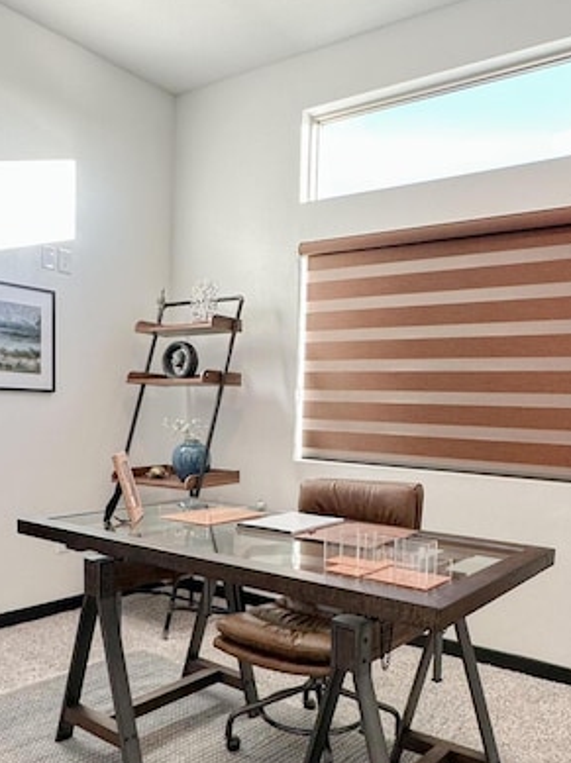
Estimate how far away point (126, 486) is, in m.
2.357
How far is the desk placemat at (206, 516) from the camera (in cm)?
247.9
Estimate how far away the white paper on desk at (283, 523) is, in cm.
239.1
